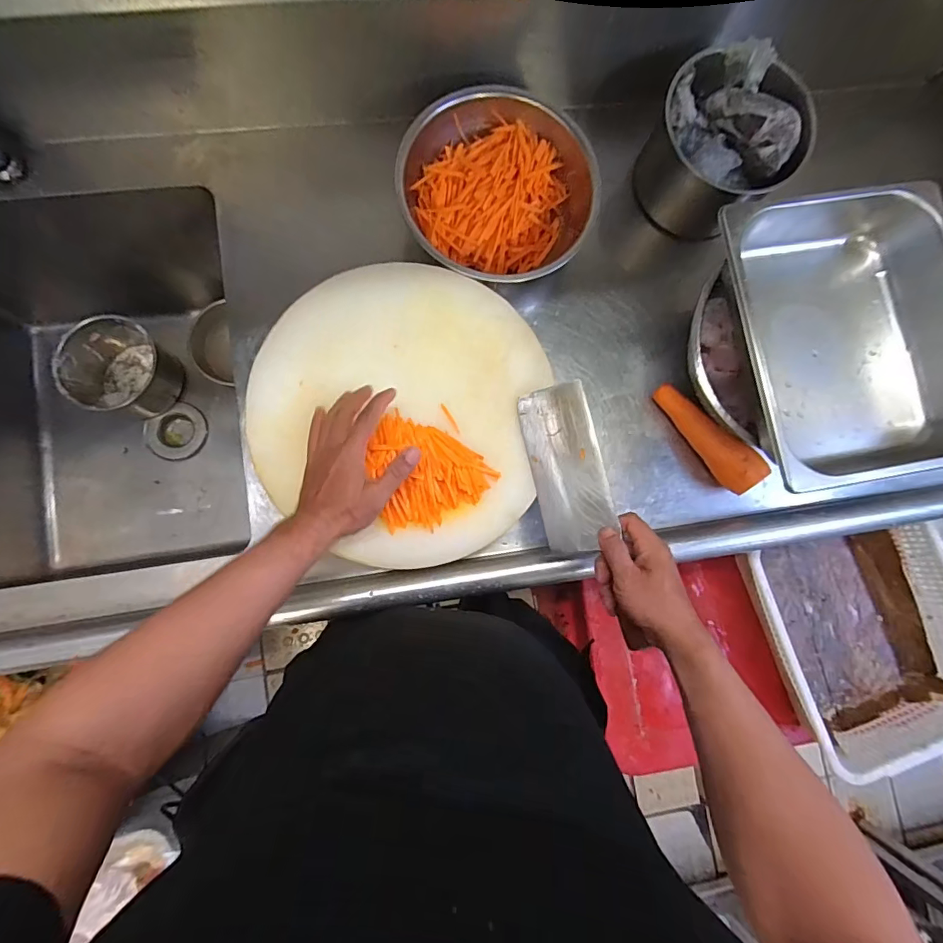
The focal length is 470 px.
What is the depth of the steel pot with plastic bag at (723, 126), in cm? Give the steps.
Endpoints: (636, 202), (798, 75)
Actual span ~ 26.9 cm
Apparent span = sqrt((798 - 636)**2 + (202 - 75)**2) = 206 px
Depth = focal length * actual span / apparent span = 470 * 26.9 / 206 = 61.4 cm
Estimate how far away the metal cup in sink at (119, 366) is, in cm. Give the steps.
Endpoints: (51, 366), (184, 367)
Actual span ~ 24.6 cm
Apparent span = sqrt((184 - 51)**2 + (367 - 366)**2) = 133 px
Depth = focal length * actual span / apparent span = 470 * 24.6 / 133 = 86.9 cm
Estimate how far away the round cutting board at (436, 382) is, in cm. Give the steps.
Endpoints: (248, 382), (554, 382)
Actual span ~ 35.9 cm
Apparent span = 554 - 248 = 306 px
Depth = focal length * actual span / apparent span = 470 * 35.9 / 306 = 55.1 cm
